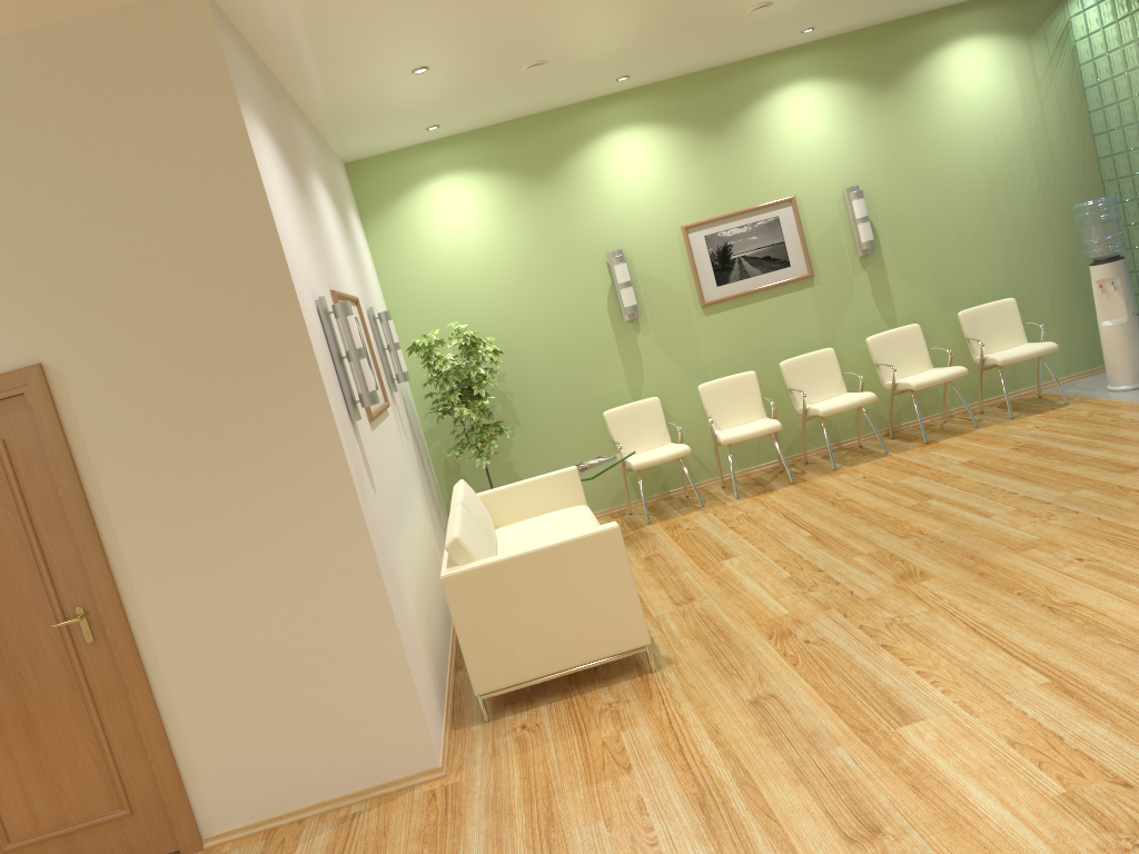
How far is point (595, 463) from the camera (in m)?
7.33
